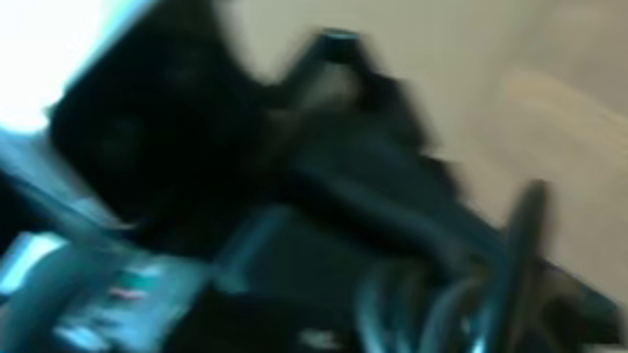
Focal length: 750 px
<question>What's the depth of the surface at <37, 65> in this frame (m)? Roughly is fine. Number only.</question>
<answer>0.12</answer>
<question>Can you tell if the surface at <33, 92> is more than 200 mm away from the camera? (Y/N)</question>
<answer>N</answer>
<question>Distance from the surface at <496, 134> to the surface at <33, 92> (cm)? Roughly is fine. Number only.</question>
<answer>82</answer>
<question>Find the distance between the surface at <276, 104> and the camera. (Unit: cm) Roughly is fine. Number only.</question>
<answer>19</answer>
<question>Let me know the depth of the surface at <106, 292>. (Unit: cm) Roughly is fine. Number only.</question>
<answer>18</answer>
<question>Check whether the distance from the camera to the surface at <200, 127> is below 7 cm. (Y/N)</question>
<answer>N</answer>
